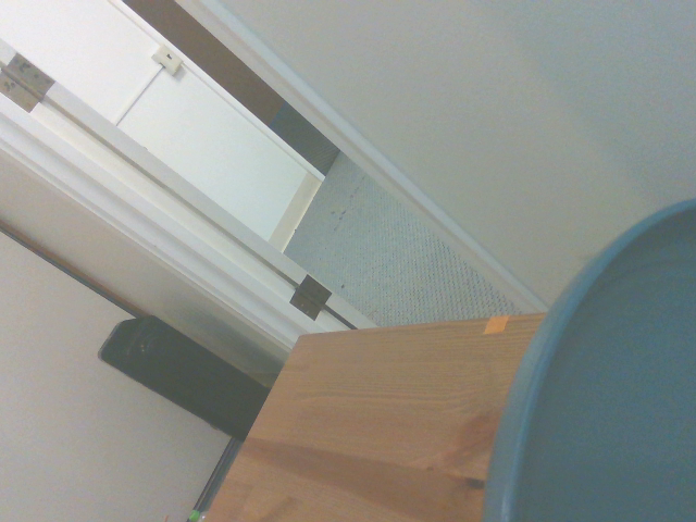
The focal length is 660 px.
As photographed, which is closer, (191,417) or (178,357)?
(178,357)

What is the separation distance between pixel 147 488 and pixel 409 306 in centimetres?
108.9

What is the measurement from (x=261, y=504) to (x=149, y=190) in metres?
1.295

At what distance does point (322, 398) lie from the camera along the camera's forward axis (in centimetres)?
65.7

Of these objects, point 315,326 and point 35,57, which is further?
point 35,57

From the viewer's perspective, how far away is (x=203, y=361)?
1.983 m

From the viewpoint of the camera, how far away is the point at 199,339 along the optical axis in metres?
2.388

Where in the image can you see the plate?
(609, 390)

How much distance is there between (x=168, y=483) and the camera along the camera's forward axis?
2299 millimetres

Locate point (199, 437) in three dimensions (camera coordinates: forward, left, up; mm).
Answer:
(2393, 526, -611)

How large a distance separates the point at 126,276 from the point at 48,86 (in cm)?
63.6

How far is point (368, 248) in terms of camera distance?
2.567 metres

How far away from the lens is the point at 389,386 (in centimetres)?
58.1

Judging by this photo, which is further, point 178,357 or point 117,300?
point 117,300

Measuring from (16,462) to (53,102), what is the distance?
43.32 inches

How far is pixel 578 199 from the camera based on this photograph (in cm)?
82.3

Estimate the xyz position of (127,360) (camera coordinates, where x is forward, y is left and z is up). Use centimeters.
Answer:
(187.5, 61.5, -25.9)

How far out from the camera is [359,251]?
261.4cm
